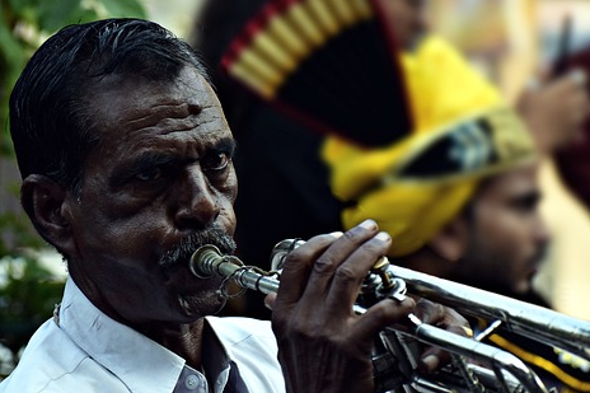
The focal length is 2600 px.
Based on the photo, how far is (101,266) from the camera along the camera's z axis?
4687 millimetres

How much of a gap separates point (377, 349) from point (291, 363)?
20.7 inches

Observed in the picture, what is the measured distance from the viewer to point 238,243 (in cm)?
947

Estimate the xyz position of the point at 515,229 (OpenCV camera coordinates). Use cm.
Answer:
(80, 12, 947)

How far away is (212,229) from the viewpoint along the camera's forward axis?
4.66 metres

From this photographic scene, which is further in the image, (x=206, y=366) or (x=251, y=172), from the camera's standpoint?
(x=251, y=172)

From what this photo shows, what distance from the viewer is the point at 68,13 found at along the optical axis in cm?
751

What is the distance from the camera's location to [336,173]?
9.48m

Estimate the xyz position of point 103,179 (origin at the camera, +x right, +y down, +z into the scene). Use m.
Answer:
(-0.34, -0.03, 4.61)

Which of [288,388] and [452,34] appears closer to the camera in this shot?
[288,388]

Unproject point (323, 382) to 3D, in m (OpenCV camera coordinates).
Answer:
(0.05, 0.30, 4.19)

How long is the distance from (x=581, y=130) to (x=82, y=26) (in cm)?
473

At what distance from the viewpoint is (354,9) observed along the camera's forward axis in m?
9.41

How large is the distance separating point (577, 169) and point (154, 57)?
481cm

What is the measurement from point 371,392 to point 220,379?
0.70 m

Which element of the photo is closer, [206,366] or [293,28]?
[206,366]

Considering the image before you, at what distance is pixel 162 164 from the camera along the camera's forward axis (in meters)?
4.59

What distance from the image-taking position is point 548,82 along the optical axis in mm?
9239

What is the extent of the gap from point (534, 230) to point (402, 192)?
20.2 inches

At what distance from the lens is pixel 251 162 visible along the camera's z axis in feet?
31.4

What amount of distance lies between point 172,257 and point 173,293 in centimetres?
7
